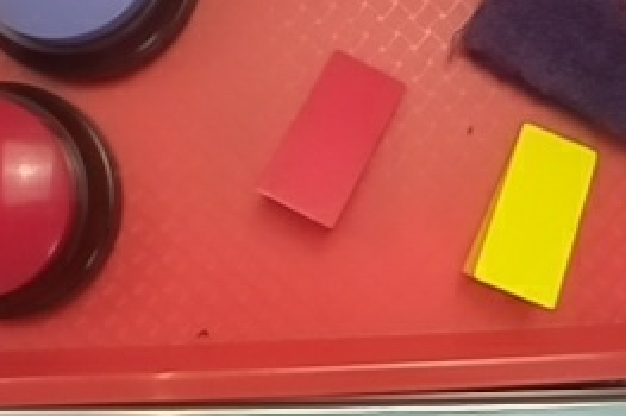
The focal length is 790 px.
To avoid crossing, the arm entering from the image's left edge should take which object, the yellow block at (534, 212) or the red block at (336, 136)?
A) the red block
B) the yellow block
A

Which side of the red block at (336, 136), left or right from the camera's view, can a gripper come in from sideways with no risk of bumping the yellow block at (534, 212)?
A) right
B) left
B

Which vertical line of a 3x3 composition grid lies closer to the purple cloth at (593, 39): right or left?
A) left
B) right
B

